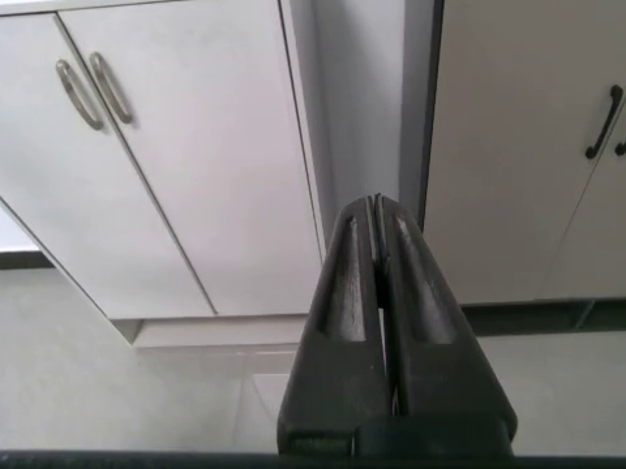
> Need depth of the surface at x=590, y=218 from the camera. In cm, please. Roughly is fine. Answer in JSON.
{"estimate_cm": 87}
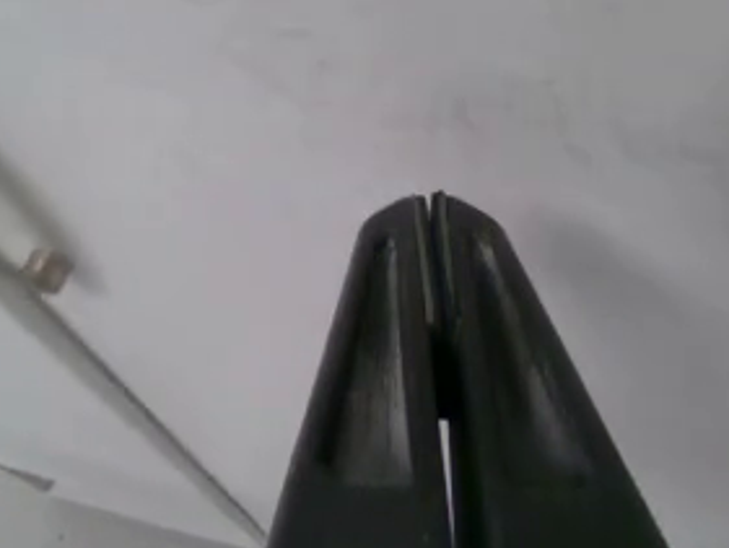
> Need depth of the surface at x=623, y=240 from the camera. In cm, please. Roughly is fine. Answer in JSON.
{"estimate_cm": 17}
